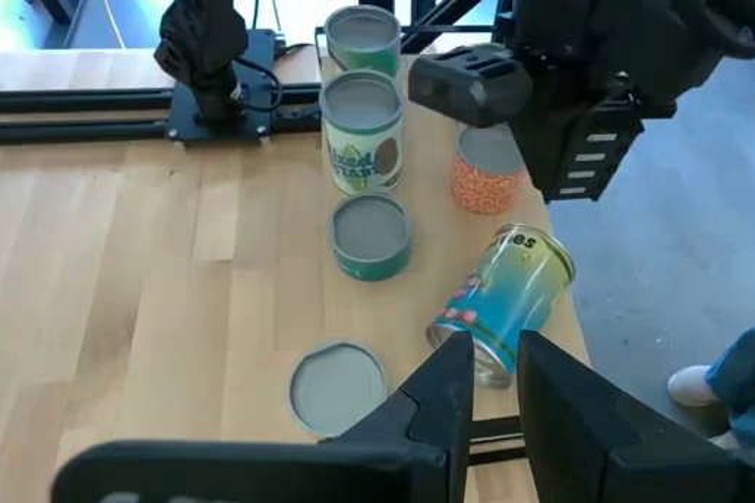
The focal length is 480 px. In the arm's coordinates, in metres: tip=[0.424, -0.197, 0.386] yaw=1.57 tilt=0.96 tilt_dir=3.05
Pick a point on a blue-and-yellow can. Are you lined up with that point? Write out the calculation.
Blue-and-yellow can: pixel (509, 299)
Spot straight below the gripper: below the image
Offset right in the image ≈ 0.052 m
Offset up in the image ≈ 0.116 m
Image right, in the arm's axes = (cos(yaw), sin(yaw)) = (cos(1.57), sin(1.57)) = (0.001, 1.000)
Image up, in the arm's axes = (-sin(yaw), cos(yaw)) = (-1.000, 0.001)
Move = offset right × image right + offset up × image up = 0.052 × (0.001, 1.000) + 0.116 × (-1.000, 0.001) = (-0.116, 0.052) m
Goal = tip + move = (0.424, -0.197) + (-0.116, 0.052) = (0.308, -0.145) m
Distance to move = √((-0.116)² + 0.052²) = 0.127 m
Lined up (within 0.02 m)? 0.127 ≥ 0.02, so no
